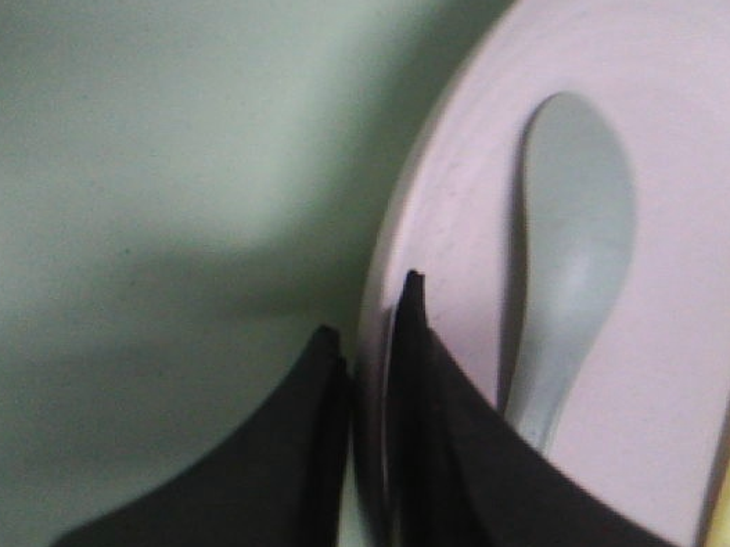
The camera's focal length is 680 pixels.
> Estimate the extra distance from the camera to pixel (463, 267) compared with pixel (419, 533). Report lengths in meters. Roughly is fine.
Approximately 0.07 meters.
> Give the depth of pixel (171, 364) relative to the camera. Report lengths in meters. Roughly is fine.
Roughly 0.14 meters.
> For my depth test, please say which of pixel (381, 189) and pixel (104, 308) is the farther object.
Pixel (381, 189) is deeper.
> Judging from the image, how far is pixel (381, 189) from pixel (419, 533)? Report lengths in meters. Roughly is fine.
Looks like 0.08 meters.
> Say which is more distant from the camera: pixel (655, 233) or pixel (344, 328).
That would be pixel (655, 233).
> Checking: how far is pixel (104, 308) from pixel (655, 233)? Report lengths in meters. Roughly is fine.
0.15 meters
